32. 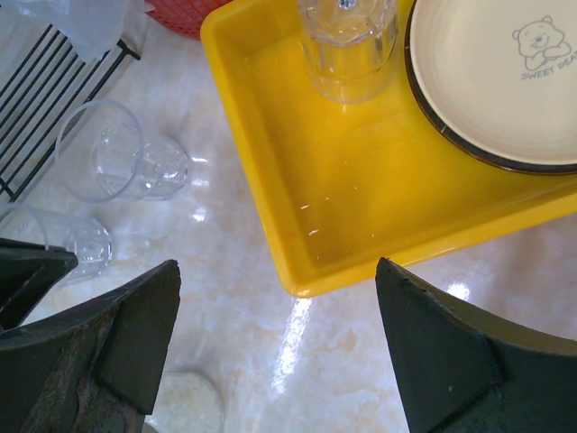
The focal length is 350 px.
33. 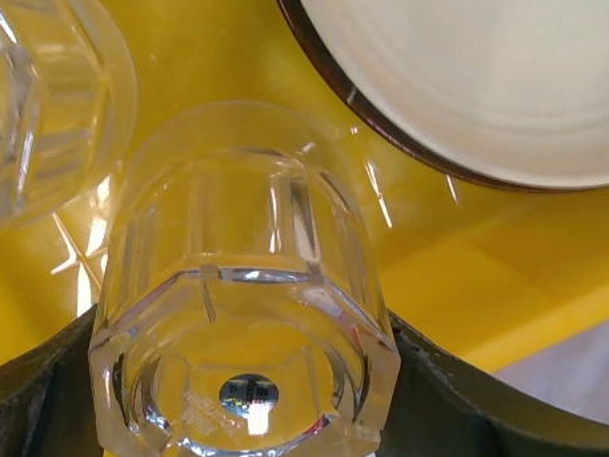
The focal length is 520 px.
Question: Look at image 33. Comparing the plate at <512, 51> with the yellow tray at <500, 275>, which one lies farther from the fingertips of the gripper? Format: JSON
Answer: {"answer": "plate"}

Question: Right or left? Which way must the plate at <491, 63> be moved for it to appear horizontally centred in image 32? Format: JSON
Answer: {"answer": "left"}

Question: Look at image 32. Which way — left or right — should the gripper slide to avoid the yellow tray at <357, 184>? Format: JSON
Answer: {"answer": "left"}

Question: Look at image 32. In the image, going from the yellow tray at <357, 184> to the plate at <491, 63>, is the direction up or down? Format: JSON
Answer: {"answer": "up"}

